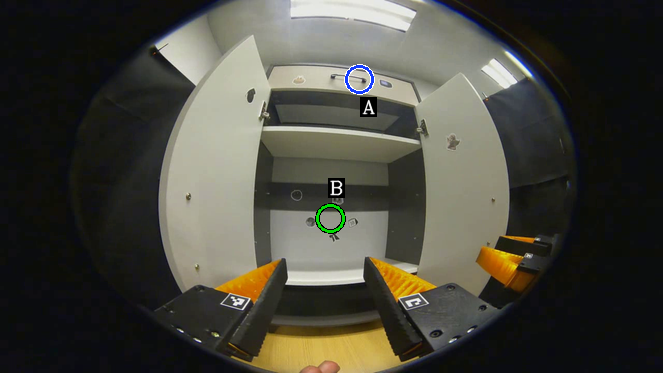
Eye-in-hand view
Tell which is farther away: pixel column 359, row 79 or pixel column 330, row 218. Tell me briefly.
Pixel column 330, row 218, by depth.
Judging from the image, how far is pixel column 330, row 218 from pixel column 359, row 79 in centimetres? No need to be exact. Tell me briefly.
It's about 57 centimetres.
